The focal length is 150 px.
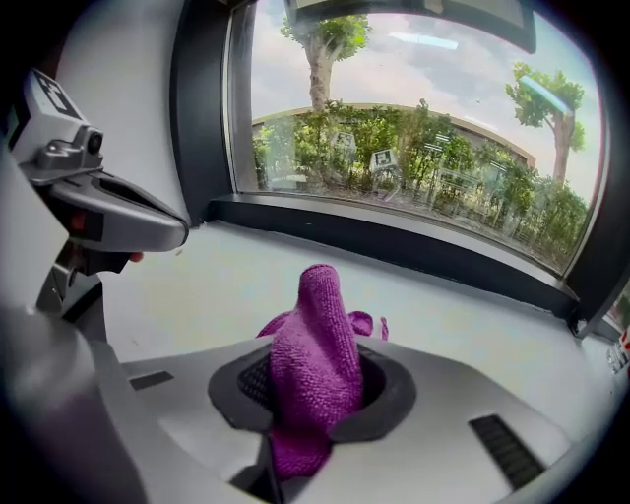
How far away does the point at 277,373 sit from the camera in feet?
0.202

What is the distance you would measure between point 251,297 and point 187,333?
7.7 centimetres

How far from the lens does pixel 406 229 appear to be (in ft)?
0.544

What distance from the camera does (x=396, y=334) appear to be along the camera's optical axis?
0.116 meters

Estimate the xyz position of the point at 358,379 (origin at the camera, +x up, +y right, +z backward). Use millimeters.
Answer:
(-57, 20, -56)

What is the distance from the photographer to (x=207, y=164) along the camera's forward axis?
0.857ft

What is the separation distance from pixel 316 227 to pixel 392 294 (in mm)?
138

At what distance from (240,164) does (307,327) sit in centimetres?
42.2

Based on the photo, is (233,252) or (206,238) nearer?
(233,252)

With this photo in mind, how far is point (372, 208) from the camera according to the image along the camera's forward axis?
0.231m

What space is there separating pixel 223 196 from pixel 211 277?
250 mm

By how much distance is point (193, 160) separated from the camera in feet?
0.756

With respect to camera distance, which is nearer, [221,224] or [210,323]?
[210,323]

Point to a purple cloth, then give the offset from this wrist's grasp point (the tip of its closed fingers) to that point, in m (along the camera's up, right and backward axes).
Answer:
[313, 369], offset (0.003, 0.006, 0.049)

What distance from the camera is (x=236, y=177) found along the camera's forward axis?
341mm

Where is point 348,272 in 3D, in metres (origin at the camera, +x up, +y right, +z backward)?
(-0.020, 0.043, -0.183)

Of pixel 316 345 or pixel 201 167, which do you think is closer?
pixel 316 345

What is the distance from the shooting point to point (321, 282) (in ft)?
0.323
